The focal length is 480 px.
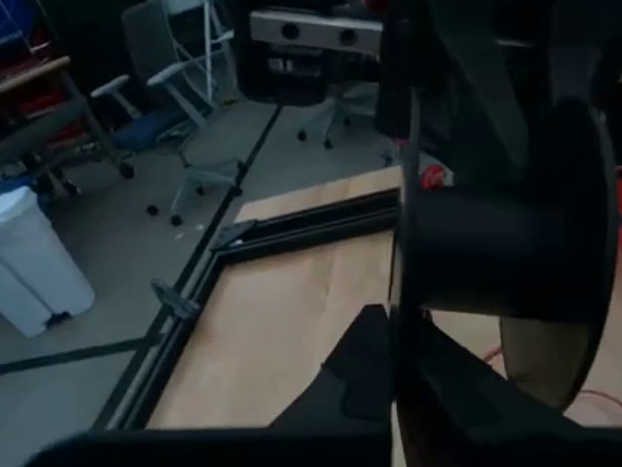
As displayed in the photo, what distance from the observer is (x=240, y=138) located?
387.3 centimetres

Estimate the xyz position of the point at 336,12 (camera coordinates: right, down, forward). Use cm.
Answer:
(0.9, -7.8, 17.3)

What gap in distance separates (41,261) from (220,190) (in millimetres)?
1190

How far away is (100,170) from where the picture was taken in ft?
14.503

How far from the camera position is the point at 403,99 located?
6.50 inches

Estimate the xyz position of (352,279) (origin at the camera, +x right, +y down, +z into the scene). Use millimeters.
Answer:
(50, 54, 565)

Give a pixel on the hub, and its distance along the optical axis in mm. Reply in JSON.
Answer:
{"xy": [484, 251], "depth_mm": 97}

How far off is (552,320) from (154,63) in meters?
3.093

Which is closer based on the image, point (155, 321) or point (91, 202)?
point (155, 321)

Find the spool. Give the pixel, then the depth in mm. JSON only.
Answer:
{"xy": [401, 294], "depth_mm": 88}

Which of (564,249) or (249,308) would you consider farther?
(249,308)

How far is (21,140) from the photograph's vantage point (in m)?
3.355

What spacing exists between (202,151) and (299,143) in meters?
0.917

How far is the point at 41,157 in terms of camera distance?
373.6cm

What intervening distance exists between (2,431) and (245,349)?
1.877 metres

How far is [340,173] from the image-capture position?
2731mm

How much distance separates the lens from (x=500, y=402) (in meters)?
0.062

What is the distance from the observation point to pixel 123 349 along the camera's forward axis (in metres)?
2.078

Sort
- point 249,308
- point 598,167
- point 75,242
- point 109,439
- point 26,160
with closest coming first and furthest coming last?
point 109,439 < point 598,167 < point 249,308 < point 75,242 < point 26,160
